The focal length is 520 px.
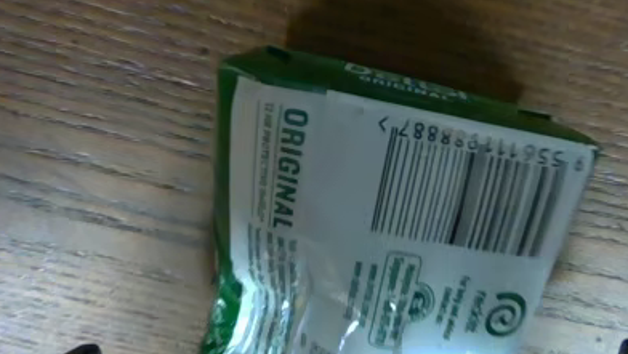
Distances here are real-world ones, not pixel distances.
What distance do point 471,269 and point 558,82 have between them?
1.68 inches

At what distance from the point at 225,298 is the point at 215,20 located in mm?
50

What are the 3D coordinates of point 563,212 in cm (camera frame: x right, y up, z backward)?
(3.5, -0.5, -7.0)

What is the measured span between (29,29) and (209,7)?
3.5 cm

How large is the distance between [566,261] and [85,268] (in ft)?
0.338

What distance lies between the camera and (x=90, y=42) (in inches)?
3.98

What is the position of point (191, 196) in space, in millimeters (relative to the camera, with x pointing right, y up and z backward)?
(-25, -4, -110)

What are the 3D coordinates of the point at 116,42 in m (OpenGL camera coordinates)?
(-0.036, 0.025, -0.100)

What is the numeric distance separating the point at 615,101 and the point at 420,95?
42 millimetres

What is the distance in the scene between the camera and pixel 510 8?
0.089m

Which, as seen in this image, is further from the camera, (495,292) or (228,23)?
(228,23)

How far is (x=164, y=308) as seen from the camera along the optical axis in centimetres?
11.9

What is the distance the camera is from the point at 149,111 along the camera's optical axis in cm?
10.4

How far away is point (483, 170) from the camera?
6.8 centimetres

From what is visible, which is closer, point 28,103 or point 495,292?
point 495,292

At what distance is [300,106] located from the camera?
0.226 feet

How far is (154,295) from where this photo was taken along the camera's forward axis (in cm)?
11.9

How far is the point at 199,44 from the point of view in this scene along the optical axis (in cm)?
9.9

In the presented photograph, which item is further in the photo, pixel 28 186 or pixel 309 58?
pixel 28 186

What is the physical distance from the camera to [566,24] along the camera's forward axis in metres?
0.088

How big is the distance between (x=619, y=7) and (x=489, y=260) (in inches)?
2.06
